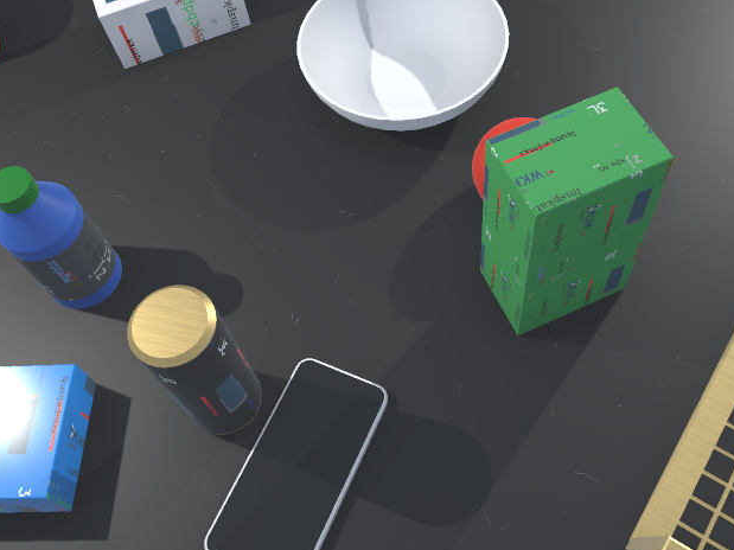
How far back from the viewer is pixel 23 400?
1.850 feet

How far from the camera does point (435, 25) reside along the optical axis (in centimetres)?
73.0

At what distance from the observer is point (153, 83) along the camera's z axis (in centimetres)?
74.7

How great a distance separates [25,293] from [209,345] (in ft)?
0.846

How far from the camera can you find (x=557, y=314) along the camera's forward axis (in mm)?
588

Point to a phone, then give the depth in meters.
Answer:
(297, 475), 0.550 meters

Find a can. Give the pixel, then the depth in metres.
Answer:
(195, 358), 0.466 metres

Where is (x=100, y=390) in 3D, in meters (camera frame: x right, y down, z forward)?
(-0.197, 0.085, 0.604)

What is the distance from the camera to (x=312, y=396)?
22.68 inches

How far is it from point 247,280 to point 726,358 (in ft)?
1.172

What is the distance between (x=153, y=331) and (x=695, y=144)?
45.8cm

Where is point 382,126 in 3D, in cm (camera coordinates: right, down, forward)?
(1.2, -11.9, 64.2)

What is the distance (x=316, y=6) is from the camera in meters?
0.698

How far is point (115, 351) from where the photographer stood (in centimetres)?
61.9

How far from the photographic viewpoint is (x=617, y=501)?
52.8 cm
